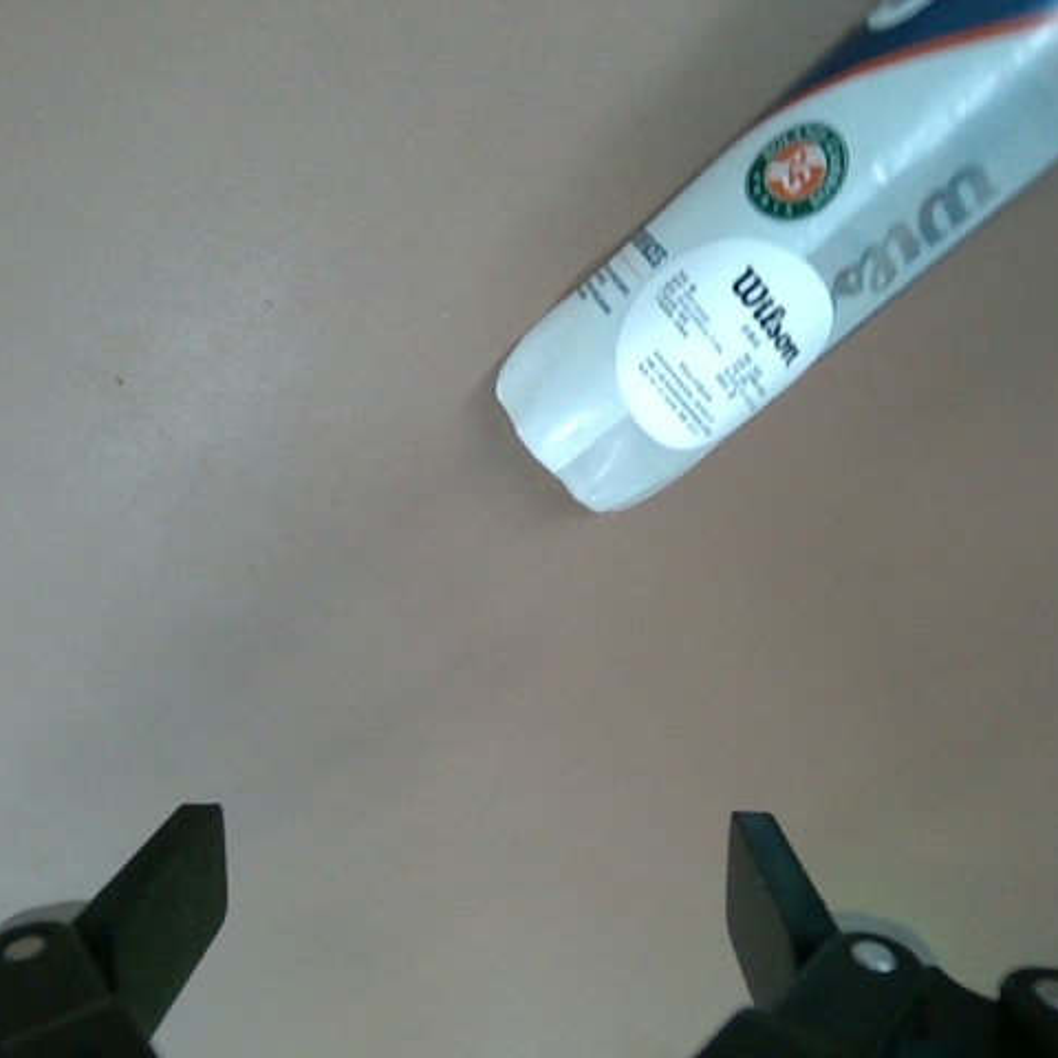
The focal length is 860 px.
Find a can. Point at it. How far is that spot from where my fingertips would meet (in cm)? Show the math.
Where the fingertips would meet: pixel (477, 861), depth ≈ 16.4 cm
Can: pixel (790, 289), depth ≈ 25.9 cm
Forward = object depth - fingertip depth = 25.9 - 16.4 = 9.5 cm
Right of the fingertips ≈ 8.9 cm
Down from the fingertips ≈ -13.8 cm
Total distance = √(forward² + right² + down²) = √(9.5² + 8.9² + (-13.8)²) = 19.0 cm
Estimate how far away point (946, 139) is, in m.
0.242
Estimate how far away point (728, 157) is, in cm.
26.9
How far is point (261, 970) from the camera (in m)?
0.501
